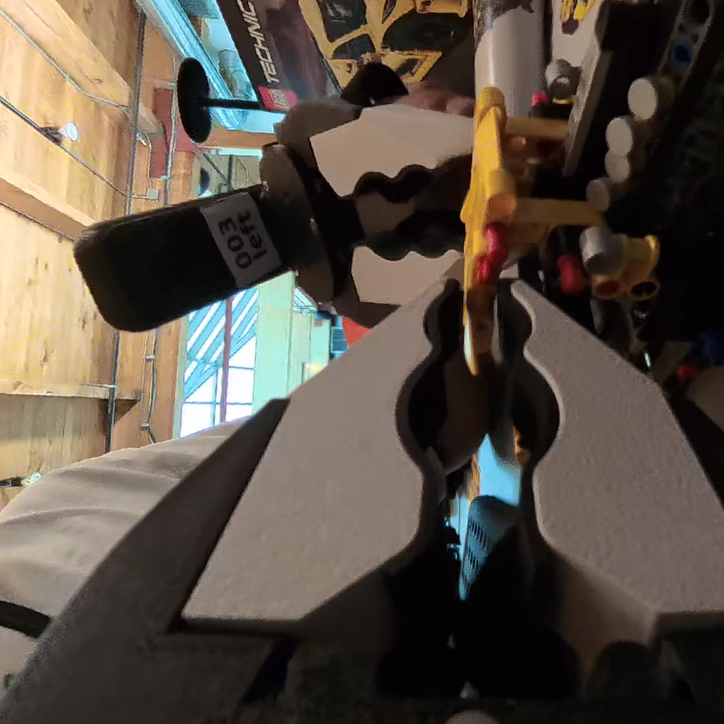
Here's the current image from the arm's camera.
### Between the point at (513, 719) and the point at (709, 71), which is nearer the lens?
The point at (513, 719)

### Distance of the point at (507, 650) from the lens?
9.8in

### How far away does the point at (456, 25) sit from the point where this was shot?
20.2in

### How far is the point at (456, 25) from the point at (196, 569)?
22.0in

